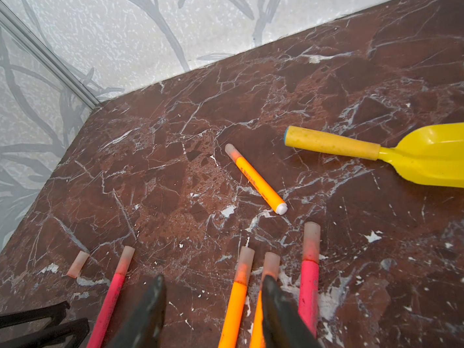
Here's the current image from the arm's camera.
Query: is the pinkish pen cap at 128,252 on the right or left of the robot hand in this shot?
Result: Left.
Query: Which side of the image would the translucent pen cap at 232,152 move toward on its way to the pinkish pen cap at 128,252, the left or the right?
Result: Left.
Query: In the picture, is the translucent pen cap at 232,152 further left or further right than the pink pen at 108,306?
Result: Right.
